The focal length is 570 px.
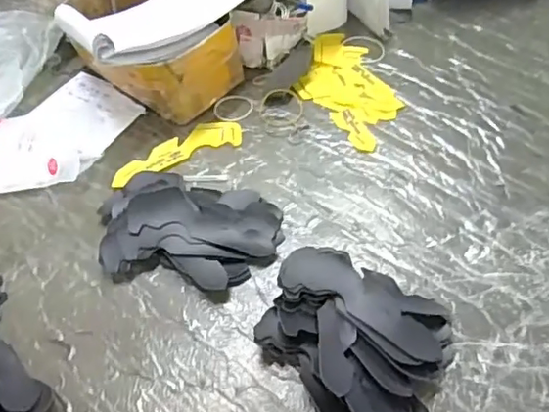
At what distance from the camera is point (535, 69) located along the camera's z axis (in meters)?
0.653

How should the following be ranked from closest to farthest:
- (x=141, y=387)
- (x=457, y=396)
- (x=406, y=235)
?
1. (x=457, y=396)
2. (x=141, y=387)
3. (x=406, y=235)

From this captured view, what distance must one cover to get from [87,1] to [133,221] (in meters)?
0.306

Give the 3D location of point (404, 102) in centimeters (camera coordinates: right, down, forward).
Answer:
(15.1, -12.0, 64.4)

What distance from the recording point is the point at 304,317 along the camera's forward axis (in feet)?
1.588

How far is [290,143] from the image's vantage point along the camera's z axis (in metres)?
0.634

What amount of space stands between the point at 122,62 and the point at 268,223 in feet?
0.752

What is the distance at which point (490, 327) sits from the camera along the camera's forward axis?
0.471 m

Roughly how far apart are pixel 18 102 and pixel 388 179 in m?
0.441

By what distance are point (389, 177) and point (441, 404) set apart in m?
0.236

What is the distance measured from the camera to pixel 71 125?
656 mm

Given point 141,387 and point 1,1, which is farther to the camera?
point 1,1

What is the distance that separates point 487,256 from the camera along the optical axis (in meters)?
0.513

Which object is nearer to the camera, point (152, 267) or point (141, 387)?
point (141, 387)

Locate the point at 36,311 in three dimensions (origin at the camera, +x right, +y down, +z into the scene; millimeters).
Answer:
(-213, 95, 541)

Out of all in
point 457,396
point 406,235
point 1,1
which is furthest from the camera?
point 1,1

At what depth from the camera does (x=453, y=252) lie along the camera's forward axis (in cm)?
52.2

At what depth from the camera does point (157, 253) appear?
55.2 cm

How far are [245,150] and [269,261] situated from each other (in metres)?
0.148

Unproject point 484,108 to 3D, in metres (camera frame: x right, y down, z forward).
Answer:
(0.242, -0.112, 0.631)

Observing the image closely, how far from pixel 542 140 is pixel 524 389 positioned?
280 mm

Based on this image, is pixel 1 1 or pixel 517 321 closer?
pixel 517 321

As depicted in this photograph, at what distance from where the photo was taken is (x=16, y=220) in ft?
1.988
